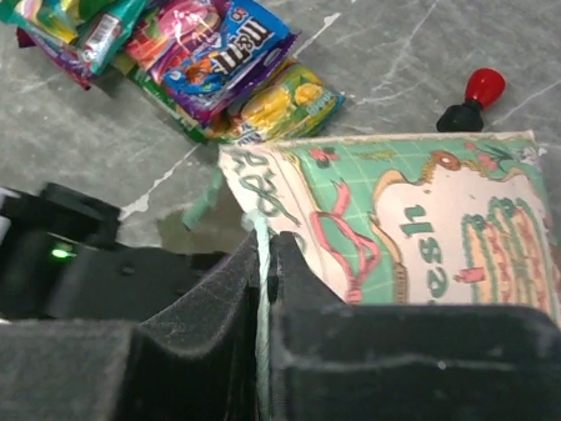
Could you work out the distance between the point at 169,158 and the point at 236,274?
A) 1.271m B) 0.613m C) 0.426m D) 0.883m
C) 0.426m
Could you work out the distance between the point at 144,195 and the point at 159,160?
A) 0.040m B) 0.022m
A) 0.040m
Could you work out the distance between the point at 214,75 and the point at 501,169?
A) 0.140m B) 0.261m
B) 0.261m
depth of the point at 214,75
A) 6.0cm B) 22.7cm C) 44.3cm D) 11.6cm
C) 44.3cm
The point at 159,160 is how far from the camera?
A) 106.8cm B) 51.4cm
B) 51.4cm
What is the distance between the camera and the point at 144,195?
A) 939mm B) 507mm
B) 507mm
